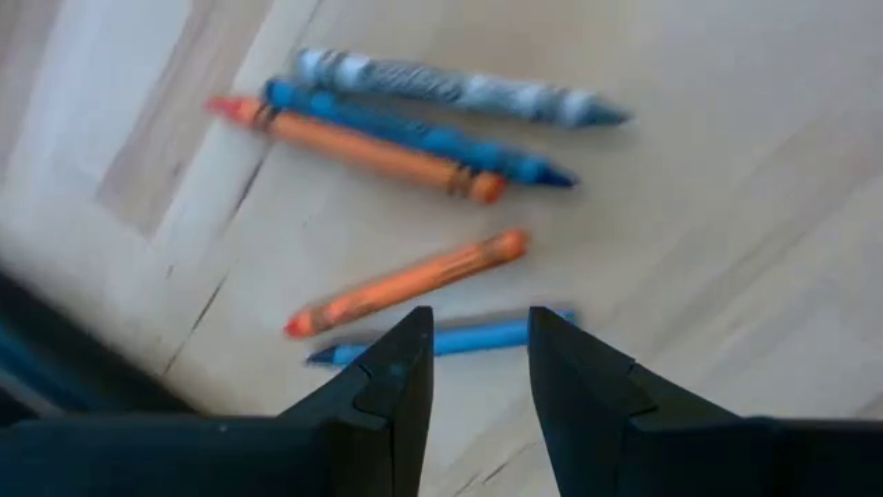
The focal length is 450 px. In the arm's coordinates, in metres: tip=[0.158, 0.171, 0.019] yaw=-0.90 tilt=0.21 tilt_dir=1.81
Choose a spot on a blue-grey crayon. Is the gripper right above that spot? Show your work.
Blue-grey crayon: pixel (345, 71)
Where the gripper would land: (496, 287)
Error right in the image ~ -0.042 m
Error up in the image ~ 0.063 m
Image right, in the arm's axes = (cos(yaw), sin(yaw)) = (cos(-0.90), sin(-0.90)) = (0.622, -0.783)
Image up, in the arm's axes = (-sin(yaw), cos(yaw)) = (0.783, 0.622)
Move = error right * image right + error up * image up = -0.042 * (0.622, -0.783) + 0.063 * (0.783, 0.622) = (0.023, 0.072) m
New position = tip + move = (0.158, 0.171) + (0.023, 0.072) = (0.181, 0.243) m
Length of the move = sqrt(0.023**2 + 0.072**2) = 0.076 m
Lined up (within 0.02 m)? 0.076 >= 0.02, so no
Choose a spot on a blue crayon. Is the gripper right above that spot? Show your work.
Blue crayon: pixel (486, 156)
Where the gripper would land: (496, 287)
Error right in the image ~ -0.003 m
Error up in the image ~ 0.039 m
Image right, in the arm's axes = (cos(yaw), sin(yaw)) = (cos(-0.90), sin(-0.90)) = (0.622, -0.783)
Image up, in the arm's axes = (-sin(yaw), cos(yaw)) = (0.783, 0.622)
Move = error right * image right + error up * image up = -0.003 * (0.622, -0.783) + 0.039 * (0.783, 0.622) = (0.029, 0.027) m
New position = tip + move = (0.158, 0.171) + (0.029, 0.027) = (0.187, 0.198) m
Length of the move = sqrt(0.029**2 + 0.027**2) = 0.040 m
Lined up (within 0.02 m)? 0.040 >= 0.02, so no
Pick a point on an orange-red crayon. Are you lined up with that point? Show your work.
Orange-red crayon: pixel (483, 256)
Where the gripper would land: (496, 287)
Error right in the image ~ -0.004 m
Error up in the image ~ 0.011 m
Image right, in the arm's axes = (cos(yaw), sin(yaw)) = (cos(-0.90), sin(-0.90)) = (0.622, -0.783)
Image up, in the arm's axes = (-sin(yaw), cos(yaw)) = (0.783, 0.622)
Move = error right * image right + error up * image up = -0.004 * (0.622, -0.783) + 0.011 * (0.783, 0.622) = (0.006, 0.010) m
New position = tip + move = (0.158, 0.171) + (0.006, 0.010) = (0.164, 0.181) m
Length of the move = sqrt(0.006**2 + 0.010**2) = 0.012 m
Lined up (within 0.02 m)? 0.012 < 0.02, so yes
